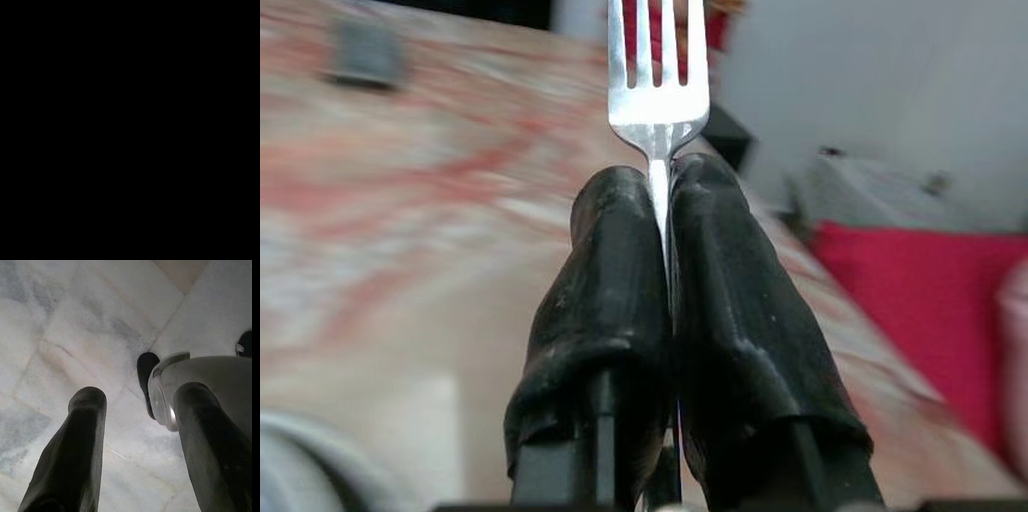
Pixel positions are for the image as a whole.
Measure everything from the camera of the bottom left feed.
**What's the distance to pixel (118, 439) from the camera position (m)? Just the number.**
0.613

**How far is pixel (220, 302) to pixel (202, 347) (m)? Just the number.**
0.118

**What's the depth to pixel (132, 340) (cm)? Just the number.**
56.2

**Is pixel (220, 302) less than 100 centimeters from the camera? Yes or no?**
Yes

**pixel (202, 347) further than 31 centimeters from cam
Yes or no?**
Yes

